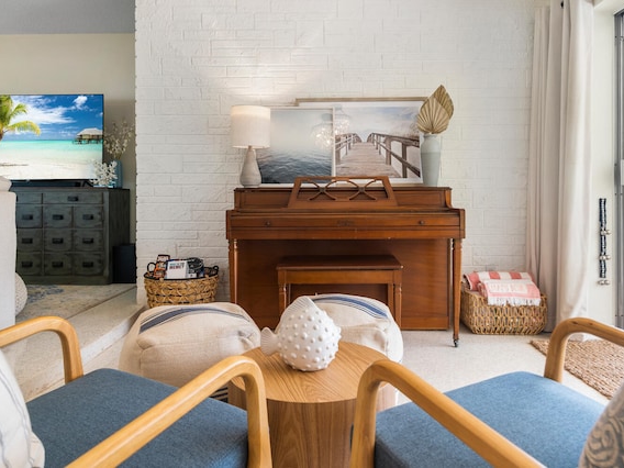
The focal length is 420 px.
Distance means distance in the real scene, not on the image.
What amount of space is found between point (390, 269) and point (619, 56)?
75.2 inches

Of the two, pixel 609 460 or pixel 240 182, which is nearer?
pixel 609 460

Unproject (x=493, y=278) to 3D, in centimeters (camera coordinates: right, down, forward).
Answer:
(124, 30, 284)

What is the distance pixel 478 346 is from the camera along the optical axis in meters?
2.54

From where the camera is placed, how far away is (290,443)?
1032 millimetres

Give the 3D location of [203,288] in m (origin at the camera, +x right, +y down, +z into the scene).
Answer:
(-0.75, 0.38, 2.91)

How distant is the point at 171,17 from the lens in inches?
122

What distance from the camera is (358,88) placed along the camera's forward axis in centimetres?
311

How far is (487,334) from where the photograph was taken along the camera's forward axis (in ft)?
9.07

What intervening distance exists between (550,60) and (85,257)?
4.10 metres

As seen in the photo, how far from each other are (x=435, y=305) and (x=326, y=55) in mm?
1983

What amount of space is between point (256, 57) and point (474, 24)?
1.61m

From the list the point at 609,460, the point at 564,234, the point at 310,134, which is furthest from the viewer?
the point at 310,134

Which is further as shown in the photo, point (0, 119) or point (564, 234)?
point (0, 119)

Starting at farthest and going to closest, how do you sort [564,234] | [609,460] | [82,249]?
1. [82,249]
2. [564,234]
3. [609,460]

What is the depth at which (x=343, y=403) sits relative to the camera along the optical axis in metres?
1.03

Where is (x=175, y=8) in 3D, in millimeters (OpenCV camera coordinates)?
(-1009, -1667, 3095)

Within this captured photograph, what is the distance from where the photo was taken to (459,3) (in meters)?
3.05

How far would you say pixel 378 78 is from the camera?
3095 mm

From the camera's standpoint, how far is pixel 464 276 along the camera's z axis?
3062 mm

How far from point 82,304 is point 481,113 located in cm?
331

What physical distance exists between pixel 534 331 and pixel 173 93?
3.05m

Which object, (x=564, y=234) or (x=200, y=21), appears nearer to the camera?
(x=564, y=234)
